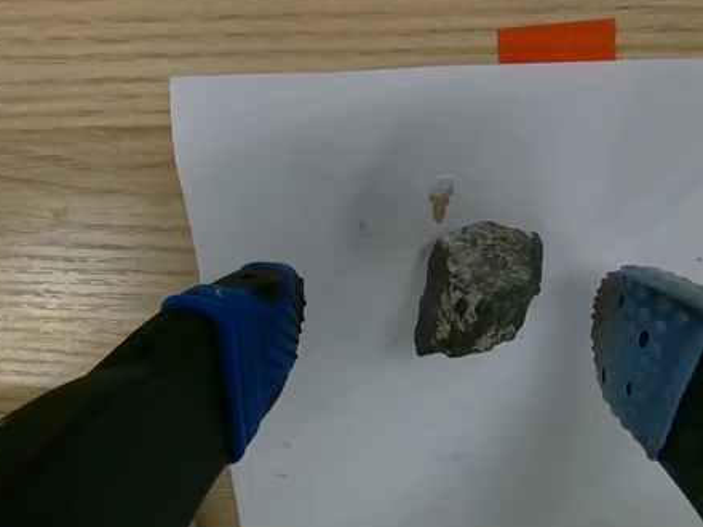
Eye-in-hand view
If I'm looking through this camera, how far away is the surface at (548, 69)? Tell me briefly. -> Somewhere near 0.110 metres.
What's the depth to the surface at (59, 26)? Tell me briefly. -> 0.119 metres.
Which is the more distant of the surface at (481, 296) and the surface at (29, 198)? Answer in a sentence. -> The surface at (29, 198) is deeper.
how far away is the surface at (694, 265) from the camera in this shot
Tell me briefly. -> Roughly 0.119 metres.
What depth would a depth sensor at the camera report for the surface at (251, 58)? Tell me briefly. -> Maybe 0.116 metres.
